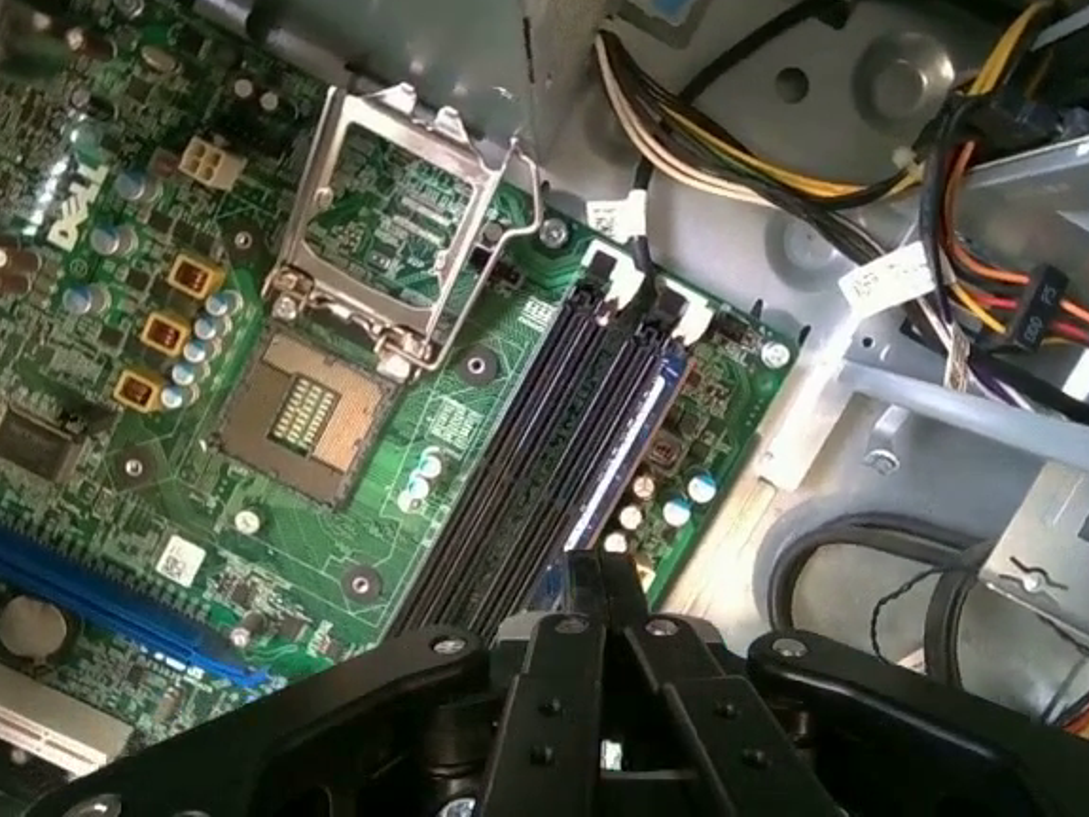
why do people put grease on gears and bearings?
grease cuts down friction and wear so the moving parts run smoothly and last longer.
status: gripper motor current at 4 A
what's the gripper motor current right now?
4 A
check: width of the empty processor socket @ (x=328, y=408) < 2 centimeters? Answer yes or no.
No
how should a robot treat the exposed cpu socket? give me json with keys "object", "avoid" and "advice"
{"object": "cpu socket", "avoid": "touching the contacts inside", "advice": "keep the gripper clear of the pins and lower any chip straight down without force"}
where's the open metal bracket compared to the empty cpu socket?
the metal bracket is flipped open right next to the socket, on its upper side in the photo.
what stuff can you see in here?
there's a green motherboard with an empty cpu socket, memory slots, a round coin battery, a blue slot, bundles of cables, a metal case and a black gripper.
